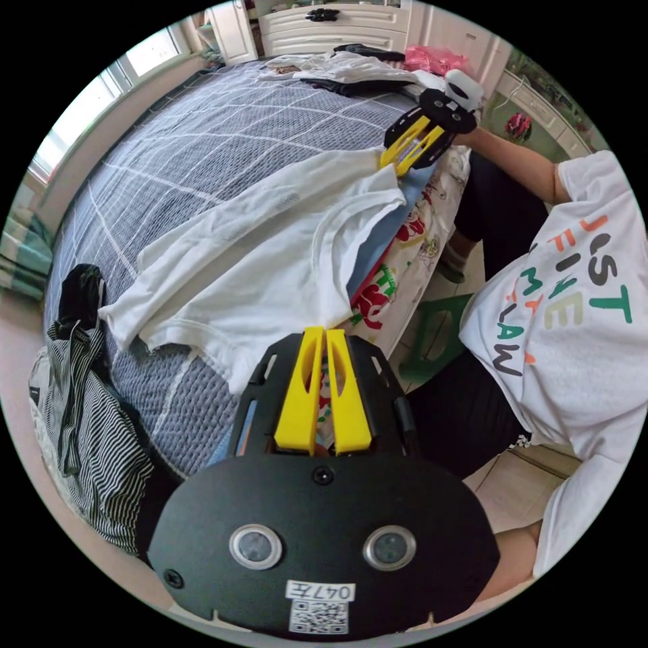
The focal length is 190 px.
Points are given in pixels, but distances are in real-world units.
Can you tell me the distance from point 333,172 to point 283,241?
0.125 metres

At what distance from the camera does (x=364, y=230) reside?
0.196 metres

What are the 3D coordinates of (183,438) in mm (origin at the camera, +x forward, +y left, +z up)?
(169, 176, -135)

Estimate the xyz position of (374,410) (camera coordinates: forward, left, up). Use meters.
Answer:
(0.071, -0.019, -0.033)

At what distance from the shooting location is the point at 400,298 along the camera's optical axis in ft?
0.681

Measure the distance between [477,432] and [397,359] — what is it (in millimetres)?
466

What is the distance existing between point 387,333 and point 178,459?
311mm

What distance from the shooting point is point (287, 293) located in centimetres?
19.5

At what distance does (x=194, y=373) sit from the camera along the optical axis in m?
0.178

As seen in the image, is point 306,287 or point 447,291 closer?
point 306,287

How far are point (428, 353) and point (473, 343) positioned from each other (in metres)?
0.389

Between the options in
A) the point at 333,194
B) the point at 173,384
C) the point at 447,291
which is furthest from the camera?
the point at 447,291

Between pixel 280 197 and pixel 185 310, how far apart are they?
0.170m

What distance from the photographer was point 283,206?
0.625 ft

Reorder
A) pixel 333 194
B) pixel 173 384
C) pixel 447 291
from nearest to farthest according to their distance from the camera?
pixel 173 384 < pixel 333 194 < pixel 447 291

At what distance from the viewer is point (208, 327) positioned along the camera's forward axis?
187mm

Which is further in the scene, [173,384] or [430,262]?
[430,262]

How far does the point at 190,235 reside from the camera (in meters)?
0.182

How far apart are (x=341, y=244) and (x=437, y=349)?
61.0 cm

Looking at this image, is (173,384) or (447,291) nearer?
(173,384)

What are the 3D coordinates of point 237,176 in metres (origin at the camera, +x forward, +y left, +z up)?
(0.221, 0.142, 0.239)

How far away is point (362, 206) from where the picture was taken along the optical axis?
0.204 meters

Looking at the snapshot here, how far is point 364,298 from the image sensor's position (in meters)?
0.193
